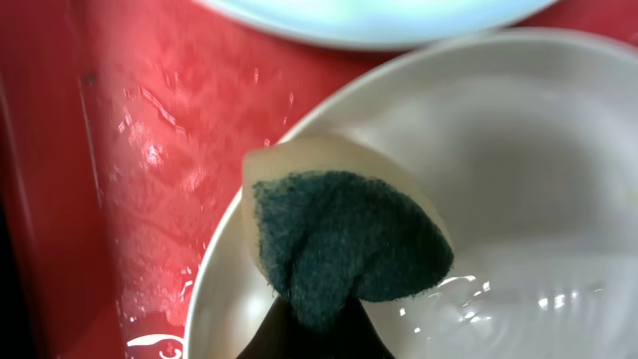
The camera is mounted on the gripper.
does pixel <134, 168> sit further than 7 inches away from the lens
No
Relative to the camera, is pixel <433, 20> farther off than pixel <499, 344>?
No
What's the distance from my viewpoint to pixel <518, 171>? No need to be exact.
4 inches
Quick one: depth of pixel <377, 63>? No need to be exact.
4 inches
Estimate the true distance between pixel <518, 171> and pixel <377, 63>. No need to be exact.
2 inches
How far is pixel <499, 344> from pixel <459, 292>? No need to be exact.
1 inch
Camera-to-pixel <459, 292> range? No need to be exact.
4 inches
Can you tell if pixel <344, 103> is more than 5.6 inches away from the camera?
No
